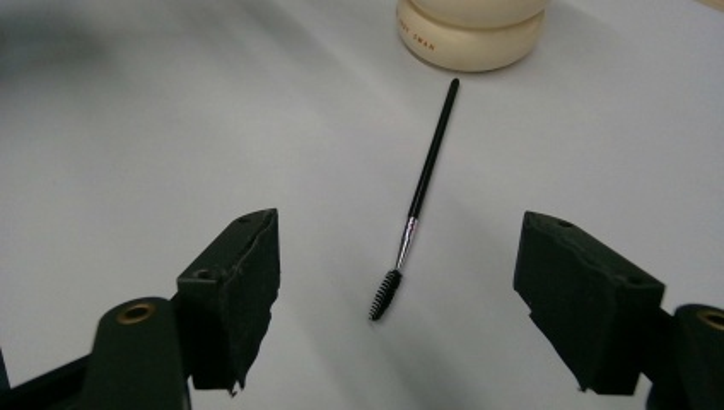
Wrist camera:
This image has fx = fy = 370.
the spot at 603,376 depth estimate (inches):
2.8
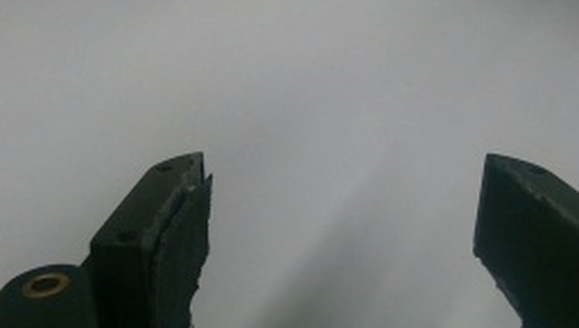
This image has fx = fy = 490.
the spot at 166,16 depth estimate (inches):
7.7
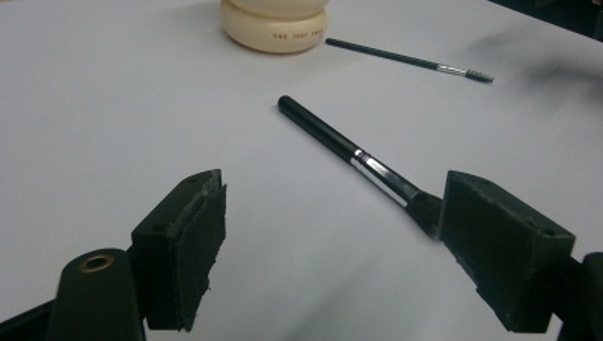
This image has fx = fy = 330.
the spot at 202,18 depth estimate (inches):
12.8
